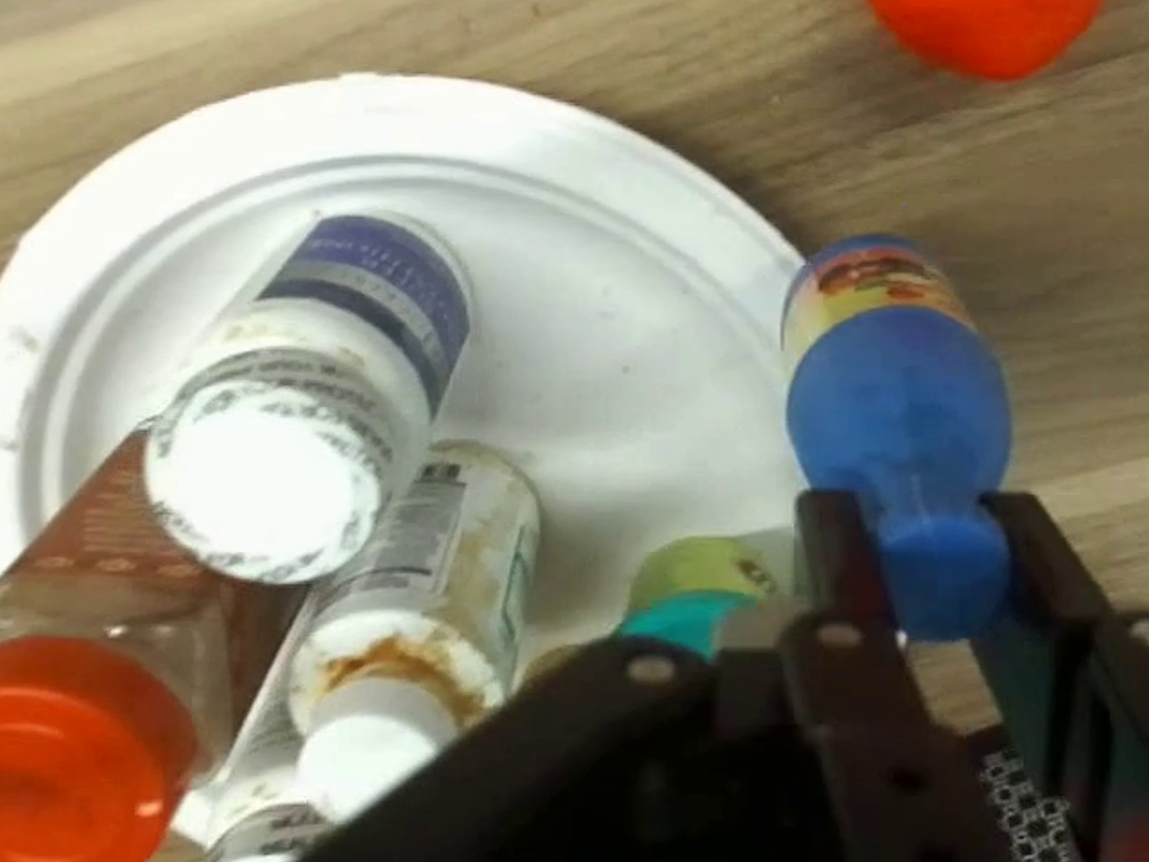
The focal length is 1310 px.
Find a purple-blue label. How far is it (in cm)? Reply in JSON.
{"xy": [371, 285], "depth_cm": 24.9}
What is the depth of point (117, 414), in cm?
30.1
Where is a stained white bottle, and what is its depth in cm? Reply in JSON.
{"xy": [436, 554], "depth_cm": 26.1}
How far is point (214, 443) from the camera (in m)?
0.22
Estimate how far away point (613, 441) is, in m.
0.31
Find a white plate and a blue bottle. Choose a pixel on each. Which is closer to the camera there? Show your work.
White plate: at (644, 341), depth ~ 29.7 cm
Blue bottle: at (898, 402), depth ~ 18.7 cm
Depths: 18.7 < 29.7
Closer: blue bottle
